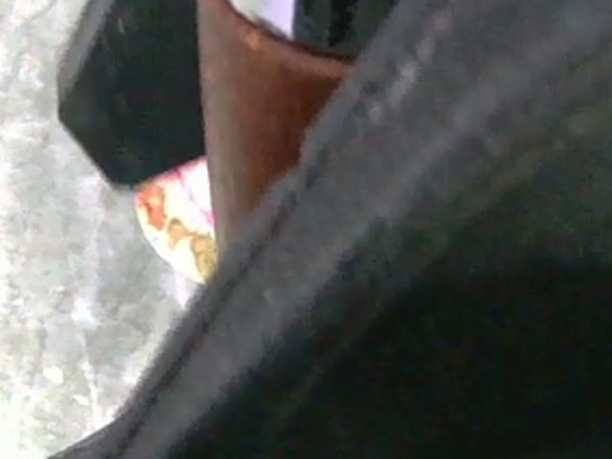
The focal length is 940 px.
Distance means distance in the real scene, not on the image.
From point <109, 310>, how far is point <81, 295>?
0.9 cm.
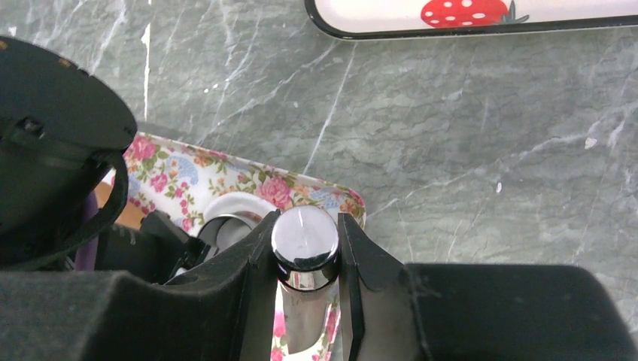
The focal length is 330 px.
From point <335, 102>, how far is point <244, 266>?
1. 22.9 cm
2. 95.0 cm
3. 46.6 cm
1
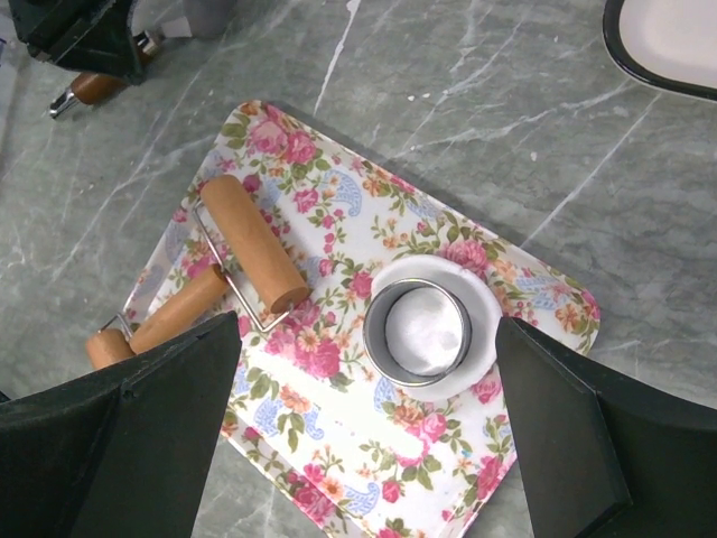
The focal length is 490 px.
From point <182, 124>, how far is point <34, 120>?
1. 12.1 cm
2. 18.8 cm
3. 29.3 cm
2
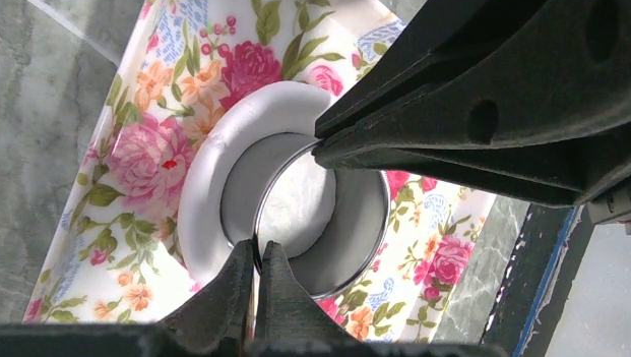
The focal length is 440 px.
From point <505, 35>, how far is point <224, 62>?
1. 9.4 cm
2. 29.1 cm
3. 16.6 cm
1
